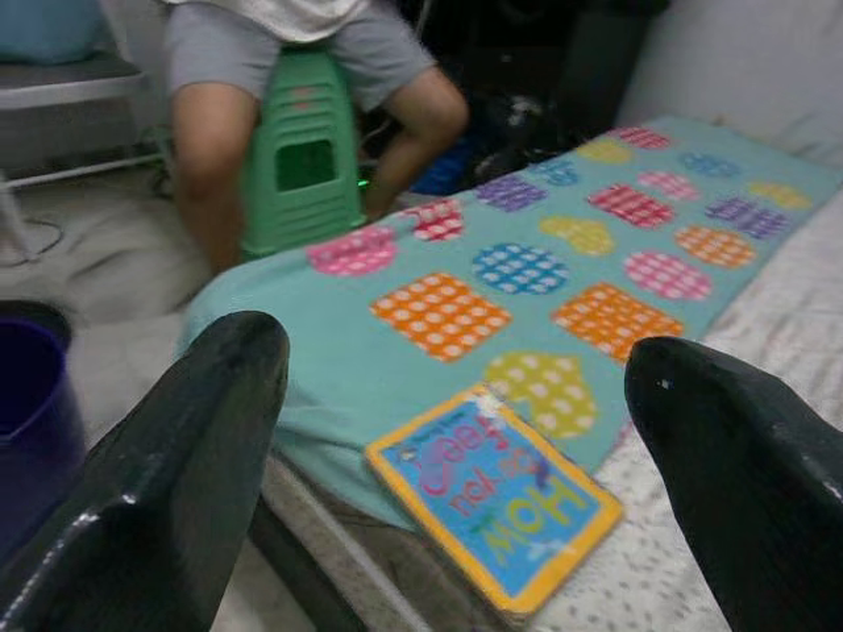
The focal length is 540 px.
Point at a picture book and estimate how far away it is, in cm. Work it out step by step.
Location: (494, 493)
Edge pixels: (413, 422), (573, 569)
Apparent size = √((573 − 413)² + (569 − 422)²) = 217 px
Physical size ≈ 18.4 cm
Depth = focal length × physical size / apparent size = 540 × 18.4 / 217 = 45.8 cm
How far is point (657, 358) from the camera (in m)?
0.092
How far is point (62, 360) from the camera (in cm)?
72.2
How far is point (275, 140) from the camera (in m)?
1.079
